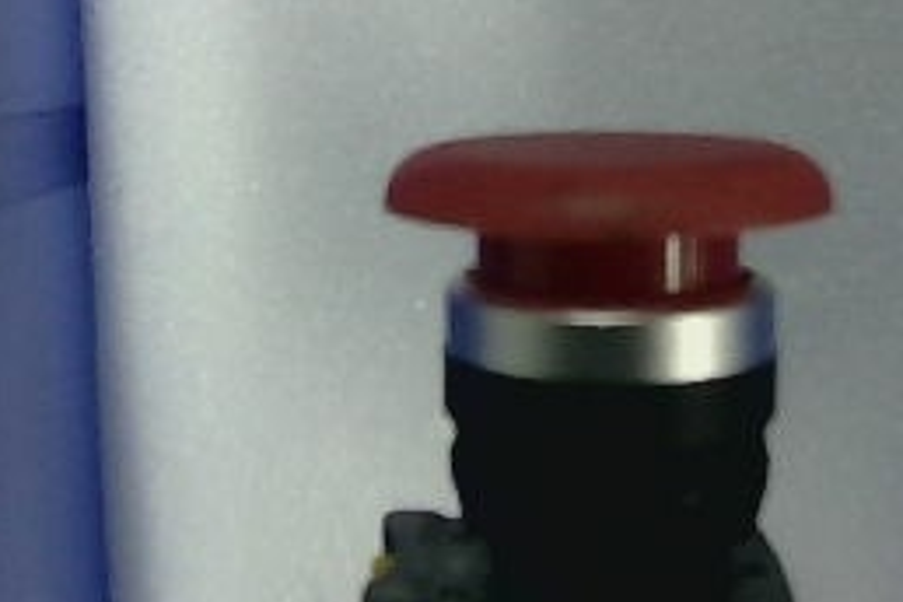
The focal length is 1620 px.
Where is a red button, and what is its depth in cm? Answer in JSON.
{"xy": [582, 215], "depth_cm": 13.4}
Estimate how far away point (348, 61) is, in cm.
24.2
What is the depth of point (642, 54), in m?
0.24
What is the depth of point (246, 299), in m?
0.24
